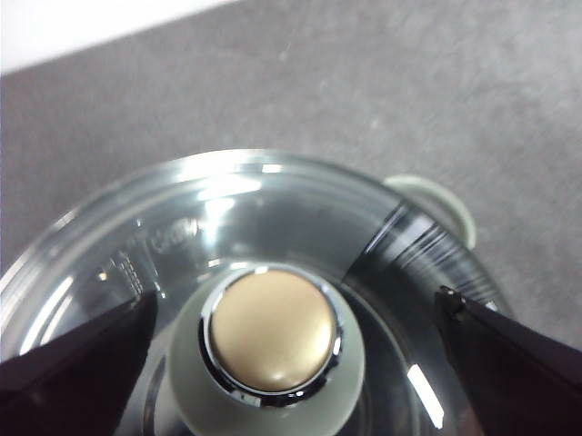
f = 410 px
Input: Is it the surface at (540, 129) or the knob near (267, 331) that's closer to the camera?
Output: the knob near (267, 331)
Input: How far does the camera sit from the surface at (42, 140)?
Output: 40.4 cm
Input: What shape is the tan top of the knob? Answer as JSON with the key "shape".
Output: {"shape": "round"}
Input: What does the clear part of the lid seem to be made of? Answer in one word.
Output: Glass
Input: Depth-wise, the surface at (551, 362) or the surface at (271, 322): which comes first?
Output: the surface at (551, 362)
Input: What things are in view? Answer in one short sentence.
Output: A see-through lid with a knob, a pale rounded loop beside it, a grey surface and two dark gripper fingers are in view.
